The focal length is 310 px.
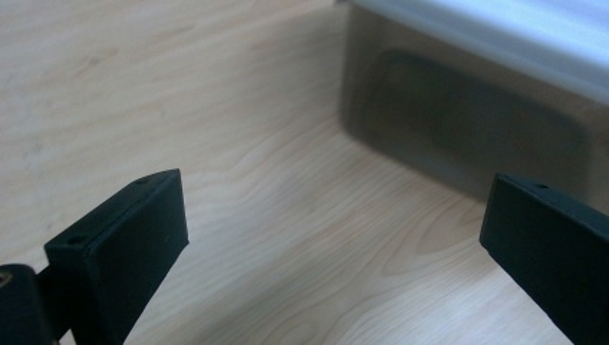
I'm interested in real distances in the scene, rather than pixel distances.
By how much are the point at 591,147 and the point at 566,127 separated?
2.4 centimetres

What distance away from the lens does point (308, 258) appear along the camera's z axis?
20.4 cm

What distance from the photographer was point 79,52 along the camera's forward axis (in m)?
0.277

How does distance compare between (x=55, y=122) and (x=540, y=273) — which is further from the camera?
(x=55, y=122)

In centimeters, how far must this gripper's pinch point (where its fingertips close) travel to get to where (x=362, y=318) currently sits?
11.1

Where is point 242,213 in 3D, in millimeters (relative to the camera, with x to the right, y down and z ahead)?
(-43, 28, 215)

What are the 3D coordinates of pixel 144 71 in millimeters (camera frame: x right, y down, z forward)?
(-140, -89, 270)

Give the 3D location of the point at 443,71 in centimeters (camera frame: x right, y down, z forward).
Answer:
(13.0, -9.6, 29.2)

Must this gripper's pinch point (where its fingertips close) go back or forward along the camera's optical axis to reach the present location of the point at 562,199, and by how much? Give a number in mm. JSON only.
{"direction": "back", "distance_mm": 42}

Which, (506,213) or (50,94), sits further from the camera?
(50,94)

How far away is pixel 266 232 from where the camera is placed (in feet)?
0.690

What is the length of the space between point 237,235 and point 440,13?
184mm

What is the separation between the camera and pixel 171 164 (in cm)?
23.0

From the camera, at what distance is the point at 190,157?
0.766ft

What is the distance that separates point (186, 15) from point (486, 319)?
1.174 ft

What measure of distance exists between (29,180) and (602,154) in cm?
44.2

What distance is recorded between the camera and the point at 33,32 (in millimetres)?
286

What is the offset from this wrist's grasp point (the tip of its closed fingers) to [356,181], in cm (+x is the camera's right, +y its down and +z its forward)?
(2.9, -0.1, 11.8)

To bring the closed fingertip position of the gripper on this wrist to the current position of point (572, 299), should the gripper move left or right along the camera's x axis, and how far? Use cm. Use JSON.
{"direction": "right", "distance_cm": 4.8}

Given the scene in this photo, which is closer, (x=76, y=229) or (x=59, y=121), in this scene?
(x=76, y=229)

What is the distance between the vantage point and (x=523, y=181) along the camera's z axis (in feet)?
0.259

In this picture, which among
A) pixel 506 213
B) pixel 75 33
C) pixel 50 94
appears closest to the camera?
pixel 506 213

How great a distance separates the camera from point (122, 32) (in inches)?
11.49

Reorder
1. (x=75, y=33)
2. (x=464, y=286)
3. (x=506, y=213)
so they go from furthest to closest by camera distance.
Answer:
(x=75, y=33), (x=464, y=286), (x=506, y=213)

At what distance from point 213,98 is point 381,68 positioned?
0.154 meters

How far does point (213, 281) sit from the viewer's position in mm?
194

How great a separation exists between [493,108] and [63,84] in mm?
369
